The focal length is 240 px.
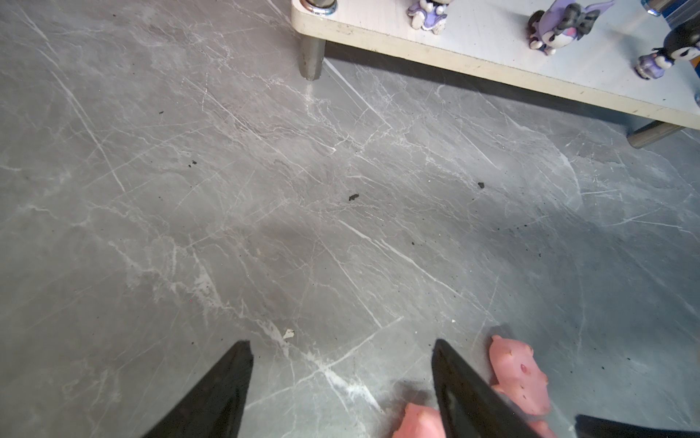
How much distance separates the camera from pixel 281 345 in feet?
0.574

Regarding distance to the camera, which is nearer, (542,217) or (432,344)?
(432,344)

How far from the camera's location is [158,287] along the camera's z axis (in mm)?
169

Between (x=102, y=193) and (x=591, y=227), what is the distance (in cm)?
46.9

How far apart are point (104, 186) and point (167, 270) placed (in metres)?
0.078

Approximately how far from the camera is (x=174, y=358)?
0.159m

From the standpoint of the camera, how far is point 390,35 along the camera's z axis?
0.205 meters

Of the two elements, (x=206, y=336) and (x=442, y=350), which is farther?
(x=206, y=336)

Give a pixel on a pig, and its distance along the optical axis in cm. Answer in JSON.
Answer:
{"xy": [520, 375], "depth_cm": 18.1}

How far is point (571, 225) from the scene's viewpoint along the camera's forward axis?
27.1 cm

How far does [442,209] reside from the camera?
240 mm

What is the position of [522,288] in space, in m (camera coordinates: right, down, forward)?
(0.172, 0.066, 0.233)

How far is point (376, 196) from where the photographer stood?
0.751 feet

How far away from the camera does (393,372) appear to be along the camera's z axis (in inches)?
7.30

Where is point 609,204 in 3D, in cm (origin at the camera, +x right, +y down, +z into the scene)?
(32.3, -1.1, 29.5)

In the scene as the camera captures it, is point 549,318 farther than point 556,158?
No

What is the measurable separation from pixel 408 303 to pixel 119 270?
0.699 ft

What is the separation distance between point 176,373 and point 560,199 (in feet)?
1.290
